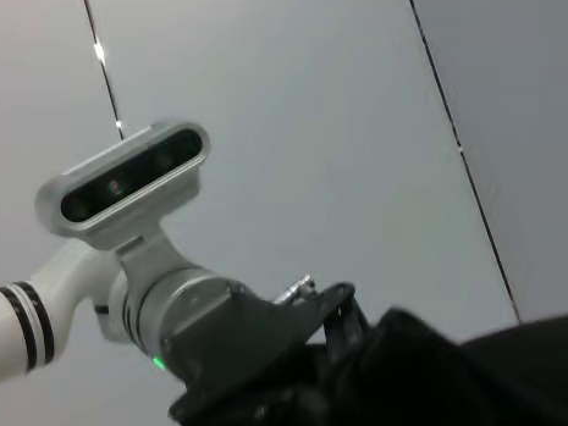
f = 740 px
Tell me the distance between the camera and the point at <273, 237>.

Approx. 0.85 m

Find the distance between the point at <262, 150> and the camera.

Approx. 0.86 m

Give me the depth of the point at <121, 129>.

Approx. 0.82 m

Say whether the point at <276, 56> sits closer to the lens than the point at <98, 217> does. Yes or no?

No

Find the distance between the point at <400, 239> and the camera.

Approx. 0.89 m

